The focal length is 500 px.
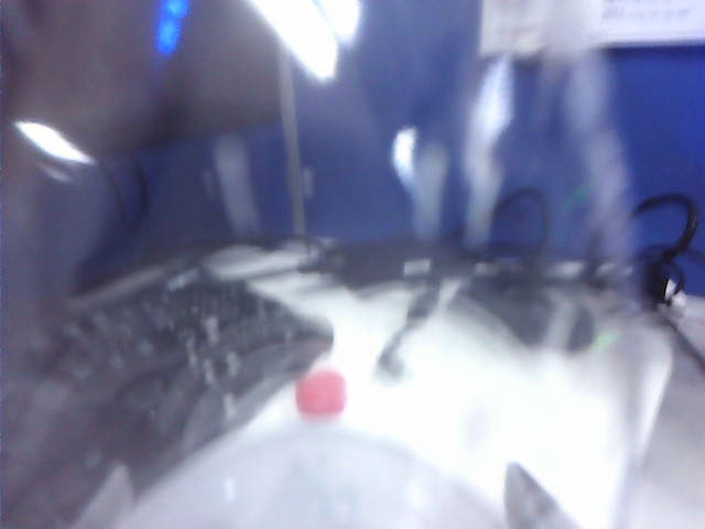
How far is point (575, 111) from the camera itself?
1.698 feet

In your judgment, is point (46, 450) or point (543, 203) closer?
point (46, 450)

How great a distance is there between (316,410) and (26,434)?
136 mm

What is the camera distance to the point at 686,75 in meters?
0.46

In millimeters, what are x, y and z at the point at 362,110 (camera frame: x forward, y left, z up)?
(635, -1, 197)

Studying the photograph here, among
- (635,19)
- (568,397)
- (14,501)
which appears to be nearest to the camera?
(14,501)

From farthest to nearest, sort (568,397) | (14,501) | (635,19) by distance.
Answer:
1. (635,19)
2. (568,397)
3. (14,501)

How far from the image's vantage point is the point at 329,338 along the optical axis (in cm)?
33.4

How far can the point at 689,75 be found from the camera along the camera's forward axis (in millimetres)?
457

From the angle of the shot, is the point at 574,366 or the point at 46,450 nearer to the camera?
the point at 46,450

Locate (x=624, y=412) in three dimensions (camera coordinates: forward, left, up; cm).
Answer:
(28.4, -14.8, -8.3)

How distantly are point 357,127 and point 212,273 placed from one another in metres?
0.35

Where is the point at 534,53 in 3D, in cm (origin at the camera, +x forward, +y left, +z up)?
(51.9, -17.8, 21.9)

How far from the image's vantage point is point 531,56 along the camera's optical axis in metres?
0.52

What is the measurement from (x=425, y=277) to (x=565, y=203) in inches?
8.88

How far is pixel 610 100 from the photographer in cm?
49.8

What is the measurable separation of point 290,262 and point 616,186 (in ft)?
1.12

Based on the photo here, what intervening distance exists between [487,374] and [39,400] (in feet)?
0.80

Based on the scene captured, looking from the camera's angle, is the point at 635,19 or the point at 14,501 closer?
the point at 14,501

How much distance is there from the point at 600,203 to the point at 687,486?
12.56 inches

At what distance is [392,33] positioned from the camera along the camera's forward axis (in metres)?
0.58

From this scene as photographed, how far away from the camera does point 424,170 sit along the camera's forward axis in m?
0.62

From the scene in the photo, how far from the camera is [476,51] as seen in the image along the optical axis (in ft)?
1.79
